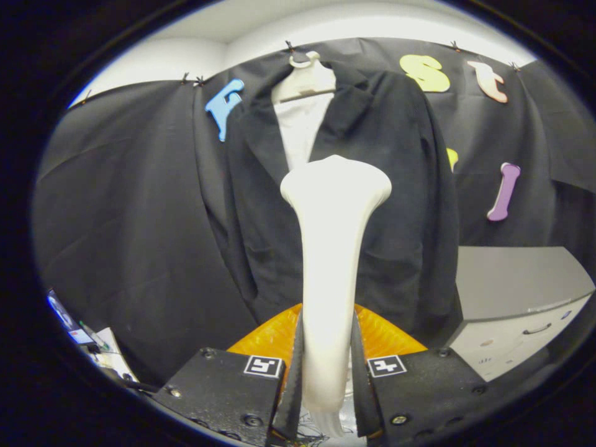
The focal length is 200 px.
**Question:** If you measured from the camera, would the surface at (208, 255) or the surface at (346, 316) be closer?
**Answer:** The surface at (346, 316)

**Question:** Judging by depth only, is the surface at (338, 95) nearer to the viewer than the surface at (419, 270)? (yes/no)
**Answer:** Yes

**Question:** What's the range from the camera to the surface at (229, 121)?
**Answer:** 15.3 in

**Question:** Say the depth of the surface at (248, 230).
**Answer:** 16.6 in

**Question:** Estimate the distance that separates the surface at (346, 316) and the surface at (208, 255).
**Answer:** 38.9 in

